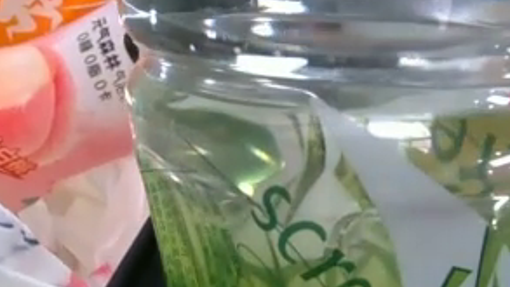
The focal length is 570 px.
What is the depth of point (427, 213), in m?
0.075
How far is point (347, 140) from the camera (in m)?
0.070
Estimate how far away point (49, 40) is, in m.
0.221
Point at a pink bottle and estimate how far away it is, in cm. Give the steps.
Location: (16, 106)
Edges: (9, 47), (55, 184)
Size in pixels = sqrt((55 - 9)**2 + (184 - 47)**2) = 145 px
Real size ~ 5.5 cm
Depth = focal length * real size / size in pixels = 570 * 5.5 / 145 = 21.6 cm
